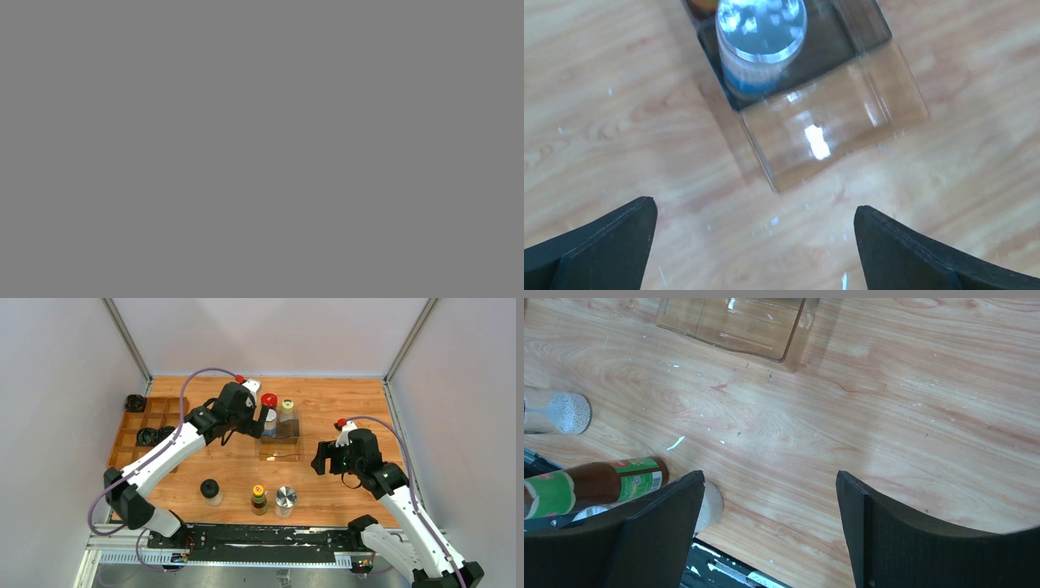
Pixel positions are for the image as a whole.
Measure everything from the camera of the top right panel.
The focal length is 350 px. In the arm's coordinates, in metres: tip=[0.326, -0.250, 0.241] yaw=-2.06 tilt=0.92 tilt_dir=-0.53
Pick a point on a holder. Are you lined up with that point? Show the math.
Holder: pixel (844, 117)
Where the gripper would land, going straight down: (744, 191)
Offset right in the image: about 0.108 m
Offset up in the image: about 0.081 m
Image right, in the arm's axes = (cos(yaw), sin(yaw)) = (cos(-2.06), sin(-2.06)) = (-0.470, -0.883)
Image up, in the arm's axes = (-sin(yaw), cos(yaw)) = (0.883, -0.470)
Move = offset right * image right + offset up * image up = 0.108 * (-0.470, -0.883) + 0.081 * (0.883, -0.470) = (0.021, -0.133) m
Target = tip + move = (0.326, -0.250) + (0.021, -0.133) = (0.347, -0.383) m
Distance to move = sqrt(0.021^2 + (-0.133)^2) = 0.135 m
Lined up (within 0.02 m)? 0.135 >= 0.02, so no
